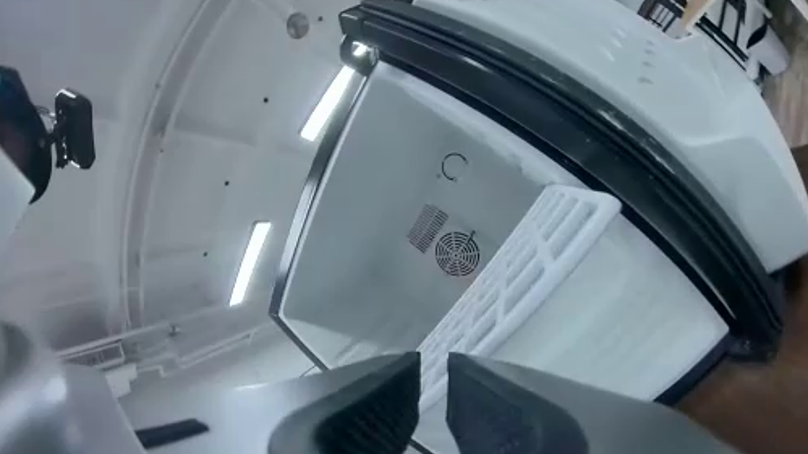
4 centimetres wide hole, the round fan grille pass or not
No.
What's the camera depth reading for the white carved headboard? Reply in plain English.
I can't answer that: there isn't a white carved headboard in the photo.
